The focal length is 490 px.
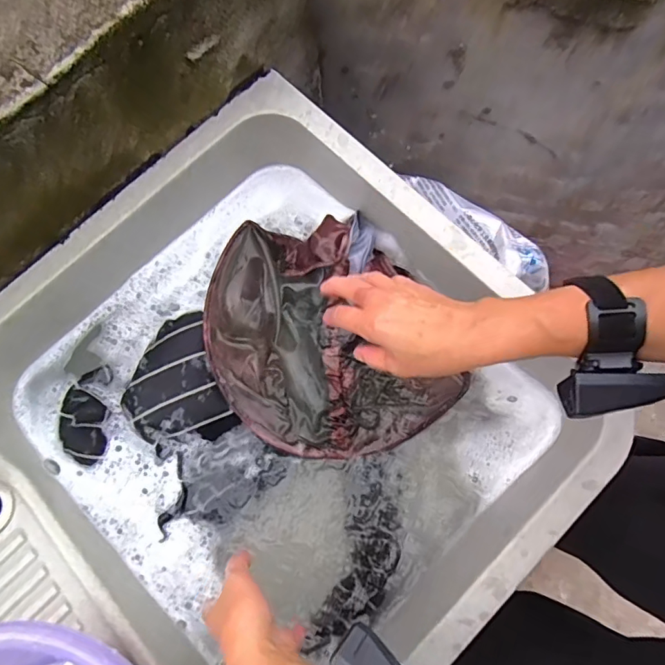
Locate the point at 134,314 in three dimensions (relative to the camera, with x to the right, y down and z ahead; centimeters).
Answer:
(-24.7, -2.3, 60.7)

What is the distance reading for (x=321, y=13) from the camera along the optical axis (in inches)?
22.55

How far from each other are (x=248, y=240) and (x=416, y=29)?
1.043ft

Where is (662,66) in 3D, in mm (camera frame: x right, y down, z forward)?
(388, -313, 573)

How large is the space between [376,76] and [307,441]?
1.591 feet

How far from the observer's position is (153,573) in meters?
0.529

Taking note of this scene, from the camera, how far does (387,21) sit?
0.569 metres

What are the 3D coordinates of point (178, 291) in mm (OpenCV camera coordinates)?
(-193, -51, 613)

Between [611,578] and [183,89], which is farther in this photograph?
[611,578]

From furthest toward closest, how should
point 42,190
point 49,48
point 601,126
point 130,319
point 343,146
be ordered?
point 601,126, point 130,319, point 343,146, point 42,190, point 49,48

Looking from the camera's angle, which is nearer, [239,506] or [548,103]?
[239,506]

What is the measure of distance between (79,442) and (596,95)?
2.515ft

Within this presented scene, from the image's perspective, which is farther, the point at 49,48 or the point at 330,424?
the point at 330,424

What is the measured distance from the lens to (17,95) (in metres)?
0.399

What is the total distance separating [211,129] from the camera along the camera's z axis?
0.564 m

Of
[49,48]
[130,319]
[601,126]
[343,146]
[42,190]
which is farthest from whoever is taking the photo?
[601,126]

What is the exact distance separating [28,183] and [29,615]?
1.375 feet

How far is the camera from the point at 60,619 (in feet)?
1.563

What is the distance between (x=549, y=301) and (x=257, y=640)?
1.046ft

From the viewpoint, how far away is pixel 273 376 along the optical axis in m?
0.592

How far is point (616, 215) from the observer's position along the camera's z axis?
859 millimetres

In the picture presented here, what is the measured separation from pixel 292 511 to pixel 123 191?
1.328 feet

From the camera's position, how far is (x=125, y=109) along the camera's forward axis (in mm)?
479
